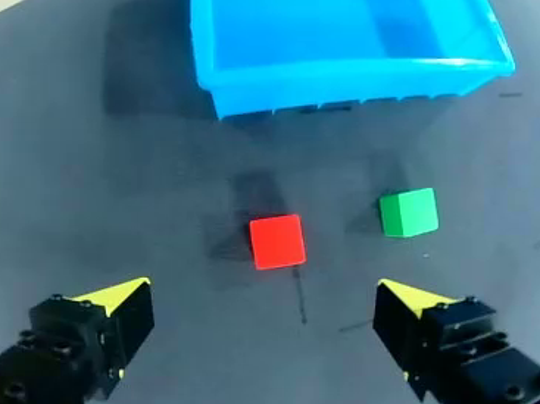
What's the minimum gripper opening that fits around the red cube?
(A) 6.1 centimetres
(B) 3.1 centimetres
B
distance camera the red cube
(A) 17.7 centimetres
(B) 38.6 centimetres
A
